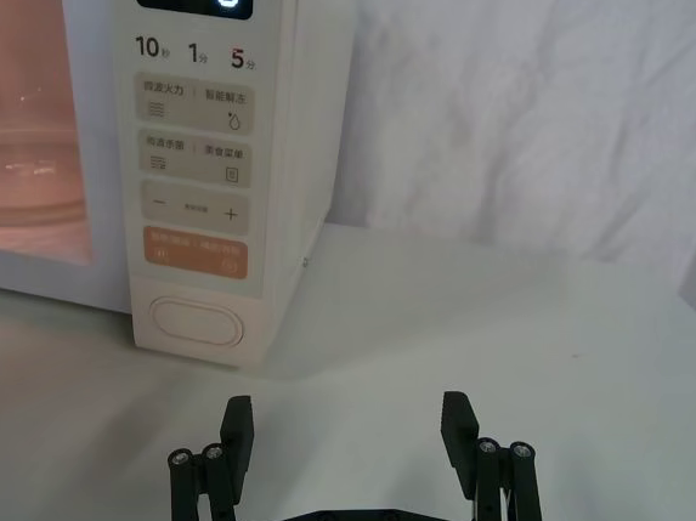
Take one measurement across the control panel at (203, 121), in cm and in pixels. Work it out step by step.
Physical span ~ 7.6 cm
Opposite edges: (119, 114), (273, 127)
Apparent span = sqrt((273 - 119)**2 + (127 - 114)**2) = 155 px
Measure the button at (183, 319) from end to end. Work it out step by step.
Physical span ~ 5.6 cm
Opposite edges: (151, 313), (242, 332)
Apparent span = sqrt((242 - 151)**2 + (332 - 313)**2) = 93 px
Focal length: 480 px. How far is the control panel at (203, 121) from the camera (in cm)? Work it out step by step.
Depth = focal length * physical span / apparent span = 480 * 7.6 / 155 = 23.5 cm
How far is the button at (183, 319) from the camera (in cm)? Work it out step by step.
Depth = focal length * physical span / apparent span = 480 * 5.6 / 93 = 28.9 cm
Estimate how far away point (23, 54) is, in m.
0.531
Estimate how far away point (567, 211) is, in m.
0.584
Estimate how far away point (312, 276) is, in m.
0.423
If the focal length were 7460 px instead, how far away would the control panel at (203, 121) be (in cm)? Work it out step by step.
Depth = focal length * physical span / apparent span = 7460 * 7.6 / 155 = 365.8 cm
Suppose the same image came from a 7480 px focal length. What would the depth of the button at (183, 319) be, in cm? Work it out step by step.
Depth = focal length * physical span / apparent span = 7480 * 5.6 / 93 = 450.4 cm
